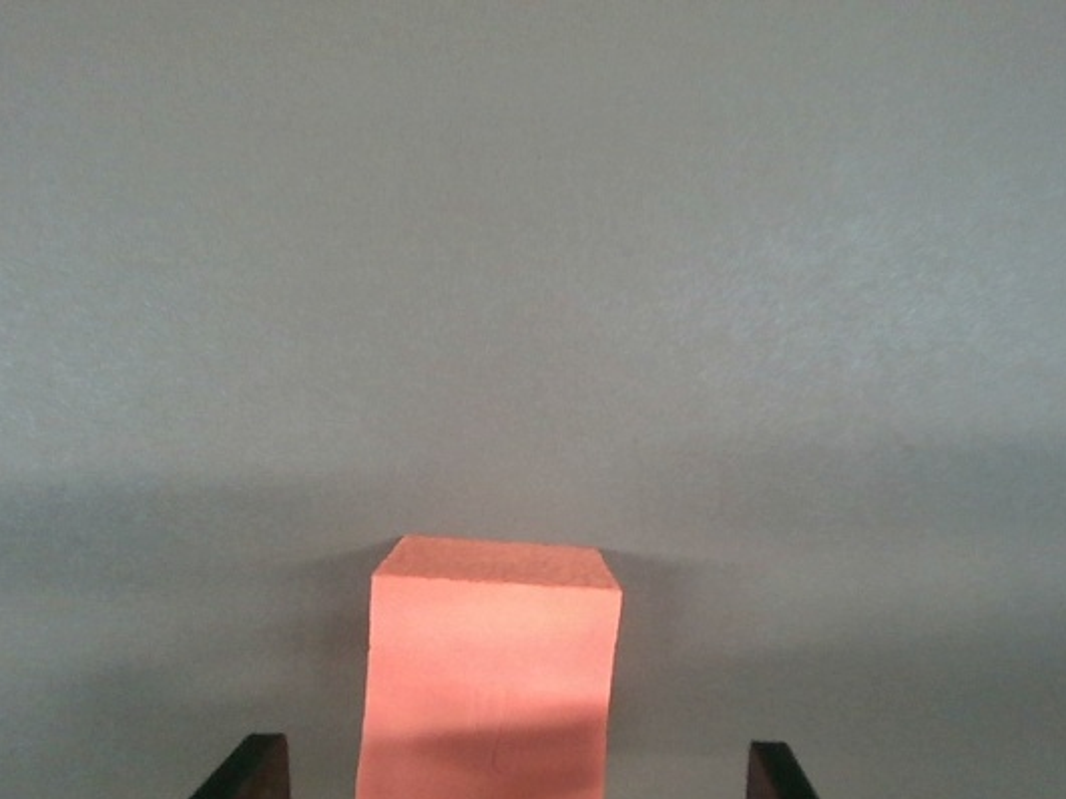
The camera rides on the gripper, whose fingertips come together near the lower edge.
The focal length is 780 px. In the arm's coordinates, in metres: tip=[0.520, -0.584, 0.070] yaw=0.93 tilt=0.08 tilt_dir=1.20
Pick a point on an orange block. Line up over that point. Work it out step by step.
Orange block: pixel (492, 633)
Where the gripper would land: (518, 753)
Gap right in the image: about -0.005 m
Gap up in the image: about 0.029 m
Image right, in the arm's axes = (cos(yaw), sin(yaw)) = (cos(0.93), sin(0.93)) = (0.598, 0.802)
Image up, in the arm's axes = (-sin(yaw), cos(yaw)) = (-0.802, 0.598)
Move = gap right * image right + gap up * image up = -0.005 * (0.598, 0.802) + 0.029 * (-0.802, 0.598) = (-0.026, 0.013) m
Goal = tip + move = (0.520, -0.584) + (-0.026, 0.013) = (0.494, -0.571) m
Distance to move = sqrt((-0.026)^2 + 0.013^2) = 0.029 m
Lined up before the move (within 0.02 m)? 0.029 >= 0.02, so no
